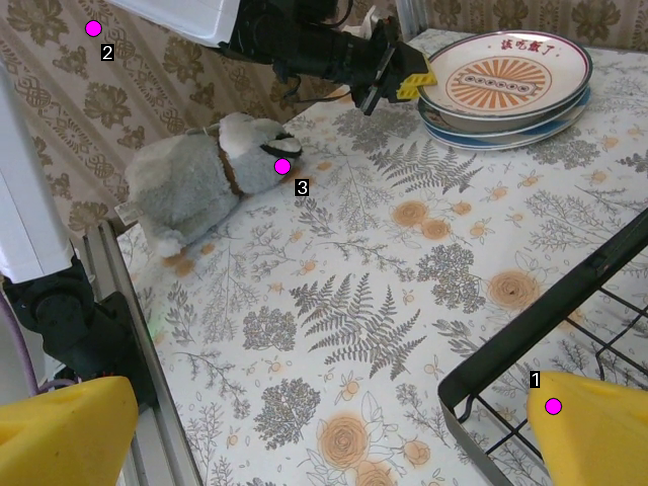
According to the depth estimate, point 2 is 22.1 inches from the camera.
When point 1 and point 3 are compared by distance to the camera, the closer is point 1.
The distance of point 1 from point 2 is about 27.7 inches.
